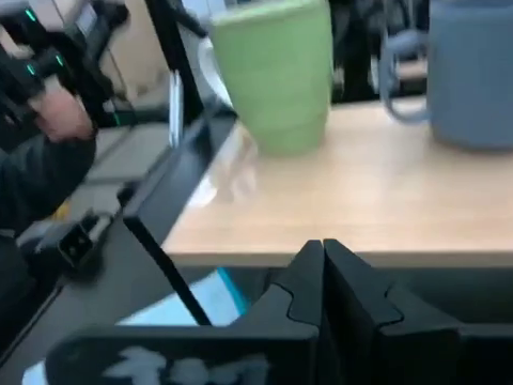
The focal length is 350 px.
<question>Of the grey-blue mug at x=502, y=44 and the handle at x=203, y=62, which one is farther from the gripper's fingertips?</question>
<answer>the handle</answer>
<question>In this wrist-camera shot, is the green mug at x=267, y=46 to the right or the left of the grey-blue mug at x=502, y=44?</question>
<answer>left</answer>
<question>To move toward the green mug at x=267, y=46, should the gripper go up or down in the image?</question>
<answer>up</answer>
